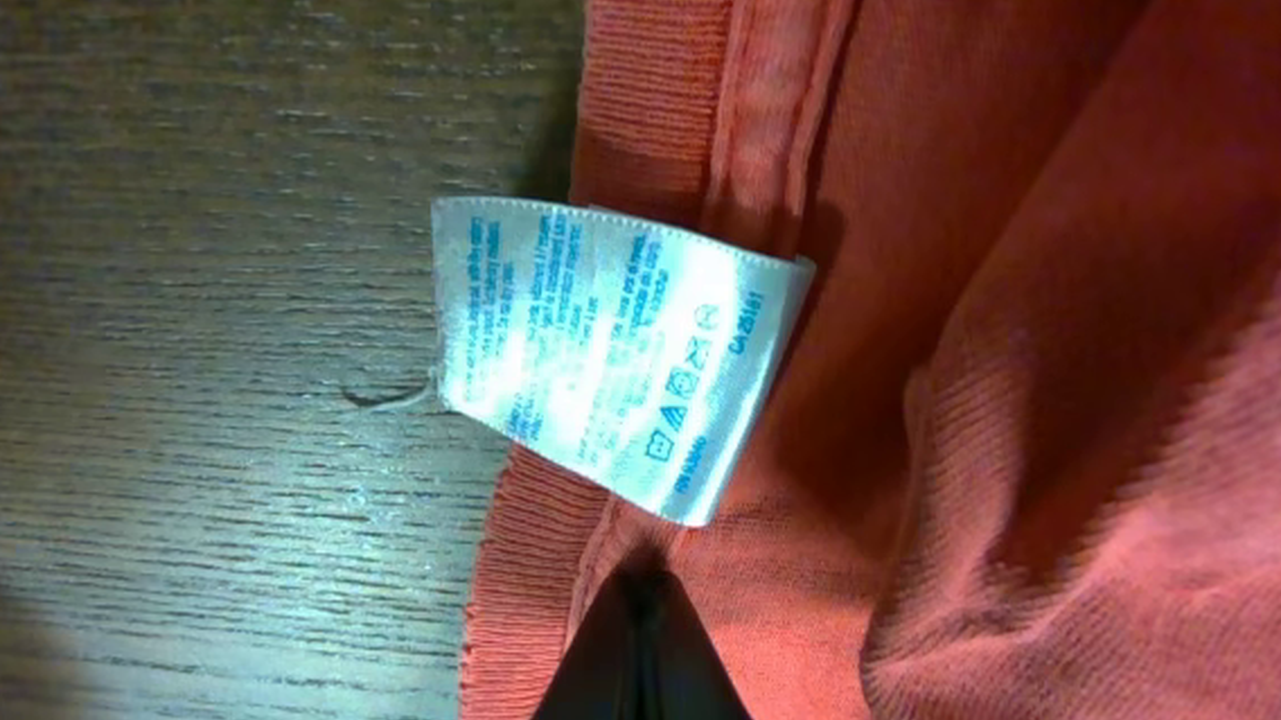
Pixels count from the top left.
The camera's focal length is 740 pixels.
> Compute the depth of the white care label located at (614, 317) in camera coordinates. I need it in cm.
8 cm.
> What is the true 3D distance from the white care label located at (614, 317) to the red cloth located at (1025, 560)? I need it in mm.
53 mm.
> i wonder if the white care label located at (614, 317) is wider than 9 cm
Nope.
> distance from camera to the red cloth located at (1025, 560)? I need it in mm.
81 mm.
